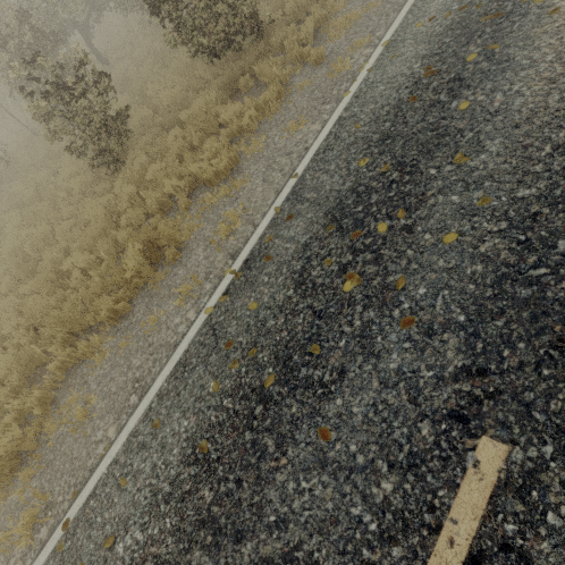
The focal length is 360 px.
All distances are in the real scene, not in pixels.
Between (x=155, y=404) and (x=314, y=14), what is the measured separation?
9152 mm

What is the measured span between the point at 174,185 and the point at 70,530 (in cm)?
585

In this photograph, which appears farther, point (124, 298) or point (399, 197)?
point (124, 298)

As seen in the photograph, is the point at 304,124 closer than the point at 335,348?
No

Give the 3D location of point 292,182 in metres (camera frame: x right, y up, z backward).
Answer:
(0.13, 1.59, -5.84)

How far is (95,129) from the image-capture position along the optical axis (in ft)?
29.9

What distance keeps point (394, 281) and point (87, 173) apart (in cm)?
1107

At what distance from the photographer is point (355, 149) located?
5.47 meters

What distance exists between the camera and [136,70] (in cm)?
1473

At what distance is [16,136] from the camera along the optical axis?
19.7m

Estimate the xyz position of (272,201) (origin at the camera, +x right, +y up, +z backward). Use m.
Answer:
(-0.18, 1.33, -5.99)

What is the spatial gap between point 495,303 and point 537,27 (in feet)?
13.3

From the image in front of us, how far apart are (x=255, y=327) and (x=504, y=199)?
2.97 metres

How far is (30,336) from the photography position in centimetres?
744

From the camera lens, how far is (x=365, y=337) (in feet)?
12.2

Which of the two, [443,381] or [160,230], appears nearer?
[443,381]

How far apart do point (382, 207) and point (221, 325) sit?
8.30ft

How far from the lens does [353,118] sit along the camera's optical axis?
234 inches

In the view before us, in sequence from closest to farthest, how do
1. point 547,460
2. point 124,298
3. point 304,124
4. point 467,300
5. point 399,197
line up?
point 547,460 → point 467,300 → point 399,197 → point 124,298 → point 304,124

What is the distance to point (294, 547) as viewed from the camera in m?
2.96

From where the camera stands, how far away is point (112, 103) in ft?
27.3

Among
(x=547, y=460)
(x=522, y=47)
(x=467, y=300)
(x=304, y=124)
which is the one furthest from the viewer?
(x=304, y=124)

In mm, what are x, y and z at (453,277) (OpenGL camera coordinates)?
(1626, 46, -3652)
